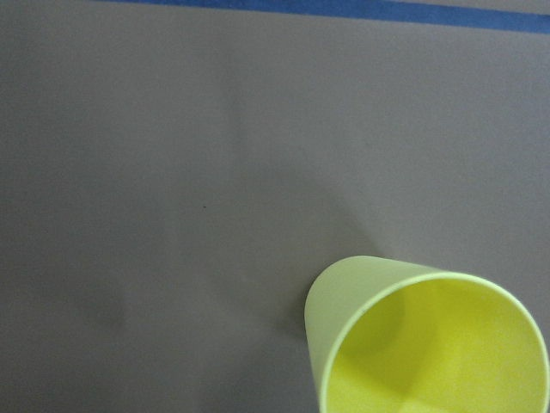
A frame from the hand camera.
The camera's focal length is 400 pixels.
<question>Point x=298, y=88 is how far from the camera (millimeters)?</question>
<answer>196</answer>
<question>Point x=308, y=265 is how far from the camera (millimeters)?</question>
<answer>202</answer>
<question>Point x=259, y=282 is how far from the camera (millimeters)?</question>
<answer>200</answer>
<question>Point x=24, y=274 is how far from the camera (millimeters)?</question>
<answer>188</answer>
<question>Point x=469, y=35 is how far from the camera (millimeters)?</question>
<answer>203</answer>
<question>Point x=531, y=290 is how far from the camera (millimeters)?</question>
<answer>216</answer>
